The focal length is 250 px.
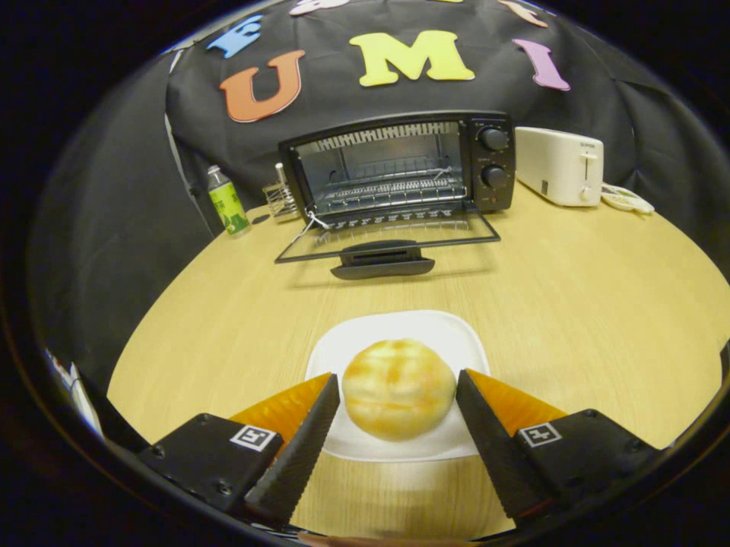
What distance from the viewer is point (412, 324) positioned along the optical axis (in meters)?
0.200

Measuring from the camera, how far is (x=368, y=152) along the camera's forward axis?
48.0 cm

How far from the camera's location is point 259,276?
34.9cm

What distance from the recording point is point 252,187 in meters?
0.716

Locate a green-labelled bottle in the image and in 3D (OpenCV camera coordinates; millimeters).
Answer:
(226, 201), at (-317, -186, 479)

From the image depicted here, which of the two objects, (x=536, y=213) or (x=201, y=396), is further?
(x=536, y=213)

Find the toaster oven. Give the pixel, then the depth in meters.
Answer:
(401, 167), 0.490 meters

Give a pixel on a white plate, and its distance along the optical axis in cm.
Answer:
(360, 338), 19.9 cm

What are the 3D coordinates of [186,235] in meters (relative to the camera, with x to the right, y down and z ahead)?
(-0.641, -0.158, 0.710)

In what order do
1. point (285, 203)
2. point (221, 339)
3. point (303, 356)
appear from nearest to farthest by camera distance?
point (303, 356) < point (221, 339) < point (285, 203)

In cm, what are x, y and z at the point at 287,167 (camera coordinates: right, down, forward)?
(-11.9, -17.9, 32.6)

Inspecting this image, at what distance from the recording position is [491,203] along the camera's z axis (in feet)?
1.042

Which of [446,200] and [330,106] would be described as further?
[330,106]

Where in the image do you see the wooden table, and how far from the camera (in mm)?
(588, 304), 162 mm

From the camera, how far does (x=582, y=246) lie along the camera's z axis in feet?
0.773

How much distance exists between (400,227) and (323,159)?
216mm

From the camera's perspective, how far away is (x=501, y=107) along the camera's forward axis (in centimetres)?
48.3

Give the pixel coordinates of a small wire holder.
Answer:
(277, 201)

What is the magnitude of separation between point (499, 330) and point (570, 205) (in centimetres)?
35.2

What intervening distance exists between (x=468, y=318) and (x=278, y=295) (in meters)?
0.219

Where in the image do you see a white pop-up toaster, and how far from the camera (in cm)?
[561, 163], 27.4 cm

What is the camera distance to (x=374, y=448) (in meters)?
0.115

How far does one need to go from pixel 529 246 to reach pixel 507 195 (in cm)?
10.0
